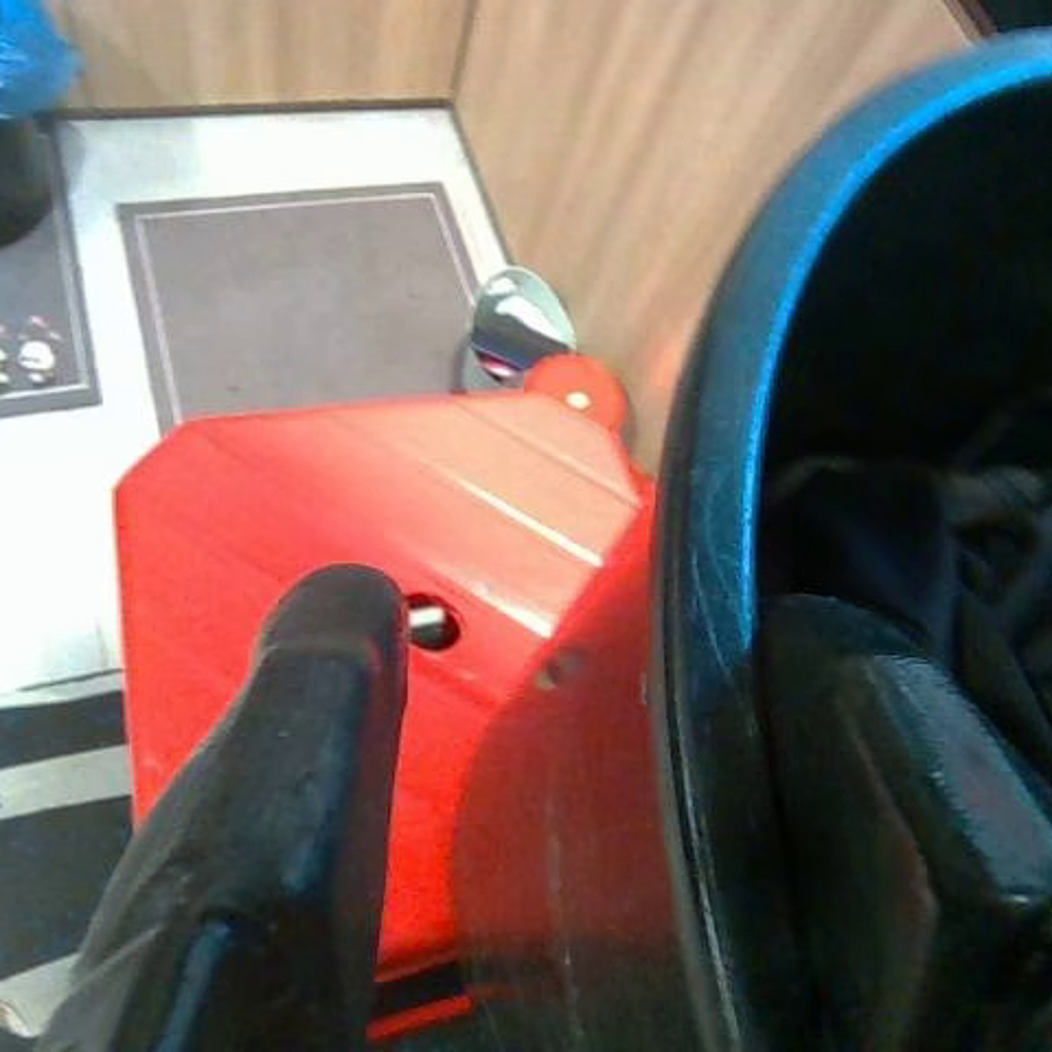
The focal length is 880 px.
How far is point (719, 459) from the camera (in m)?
0.107
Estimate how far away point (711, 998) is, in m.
0.075
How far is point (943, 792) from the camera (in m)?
0.063
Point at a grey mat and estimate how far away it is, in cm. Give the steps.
Pixel: (303, 296)
Edges: (140, 318), (472, 271)
Apparent span = sqrt((472 - 140)**2 + (318 - 271)**2) = 335 px
Real span ~ 41.7 cm
Depth = focal length * real span / apparent span = 880 * 41.7 / 335 = 109.5 cm
